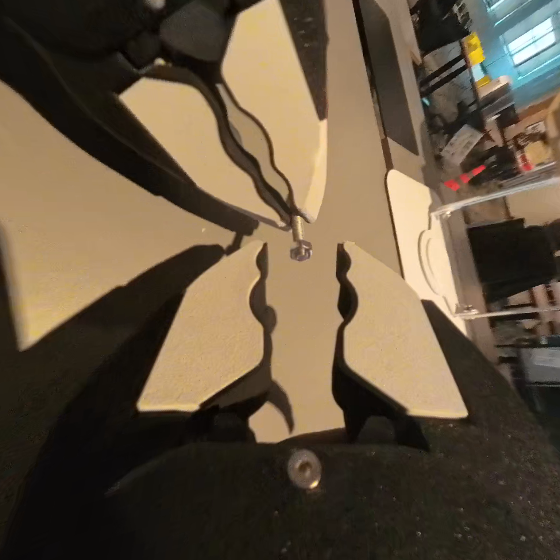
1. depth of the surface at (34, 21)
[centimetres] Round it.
9
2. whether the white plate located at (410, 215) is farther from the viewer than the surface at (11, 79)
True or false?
True
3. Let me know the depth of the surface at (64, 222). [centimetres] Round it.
13
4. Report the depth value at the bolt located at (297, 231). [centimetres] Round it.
14
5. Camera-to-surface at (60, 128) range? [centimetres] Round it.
13
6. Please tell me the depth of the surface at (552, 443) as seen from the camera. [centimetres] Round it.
171
